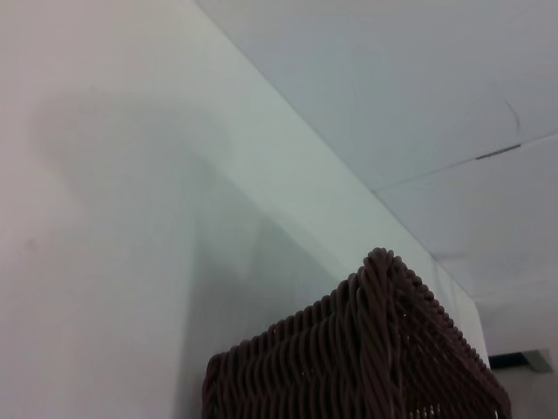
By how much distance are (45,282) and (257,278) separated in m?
0.146

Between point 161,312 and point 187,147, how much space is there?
105 mm

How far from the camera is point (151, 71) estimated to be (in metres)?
0.312

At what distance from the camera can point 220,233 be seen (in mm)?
317

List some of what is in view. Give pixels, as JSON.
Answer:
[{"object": "basket", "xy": [366, 358]}]

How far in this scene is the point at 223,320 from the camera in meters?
0.295

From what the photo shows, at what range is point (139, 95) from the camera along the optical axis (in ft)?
0.971

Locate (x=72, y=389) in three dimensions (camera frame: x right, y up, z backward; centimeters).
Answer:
(-7.8, -6.9, -20.8)

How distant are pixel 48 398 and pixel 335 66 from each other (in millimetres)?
308

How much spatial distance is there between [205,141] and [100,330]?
0.146m

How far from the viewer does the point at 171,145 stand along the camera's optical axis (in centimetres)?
30.5

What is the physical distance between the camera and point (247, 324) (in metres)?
0.311

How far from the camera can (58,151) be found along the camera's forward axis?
0.783 ft

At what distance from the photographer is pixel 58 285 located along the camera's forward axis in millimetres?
218

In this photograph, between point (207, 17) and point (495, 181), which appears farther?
point (495, 181)

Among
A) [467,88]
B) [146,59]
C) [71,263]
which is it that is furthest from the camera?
[467,88]

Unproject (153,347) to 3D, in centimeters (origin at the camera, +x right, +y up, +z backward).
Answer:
(-5.6, -6.3, -24.8)

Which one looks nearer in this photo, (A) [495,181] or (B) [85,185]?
(B) [85,185]
